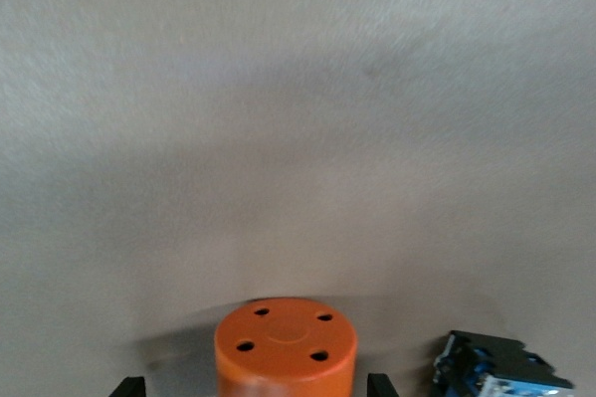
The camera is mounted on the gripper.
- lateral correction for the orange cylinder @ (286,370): 1.1 centimetres right
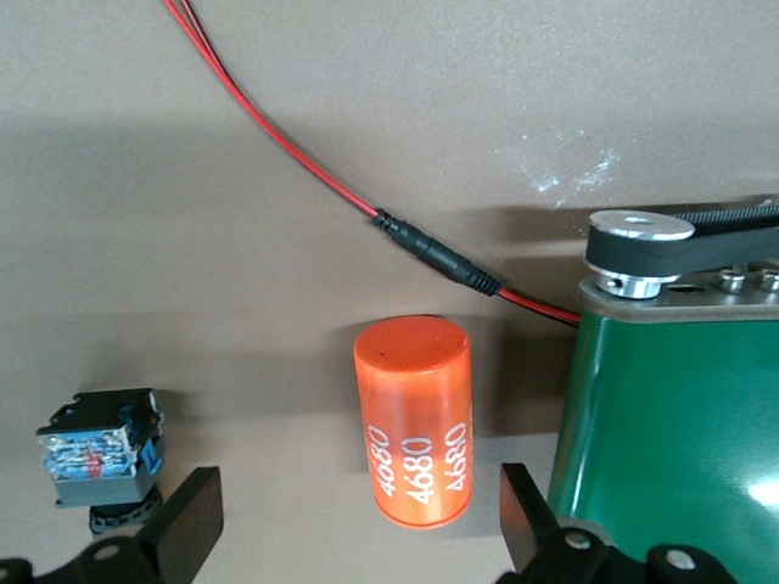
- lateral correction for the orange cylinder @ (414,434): 1.8 centimetres right
